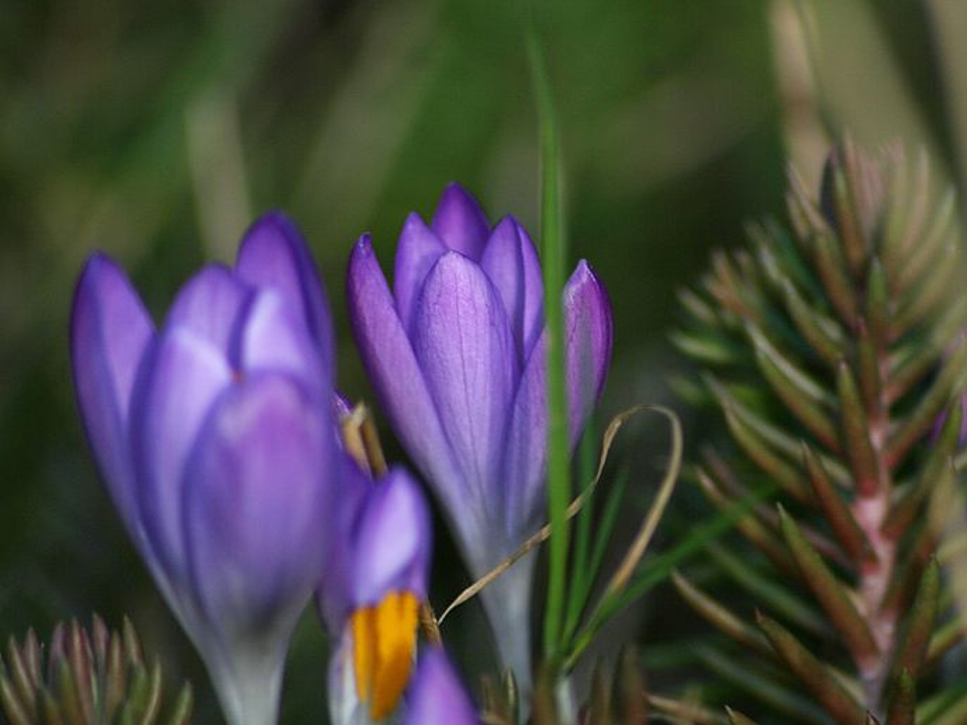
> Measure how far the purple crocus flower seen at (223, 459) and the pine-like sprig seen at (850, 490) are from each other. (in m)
Roughly 0.095 m.
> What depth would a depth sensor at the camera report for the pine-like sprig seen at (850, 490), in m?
0.309 m, roughly.
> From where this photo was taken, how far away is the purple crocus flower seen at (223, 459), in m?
Around 0.252 m.
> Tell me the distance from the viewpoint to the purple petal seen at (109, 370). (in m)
I'd say 0.266 m.
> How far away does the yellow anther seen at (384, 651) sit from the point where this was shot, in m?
Its depth is about 0.266 m.
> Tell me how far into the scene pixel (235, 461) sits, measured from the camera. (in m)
Roughly 0.252 m from the viewpoint.
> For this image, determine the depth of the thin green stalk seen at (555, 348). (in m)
That's 0.270 m.
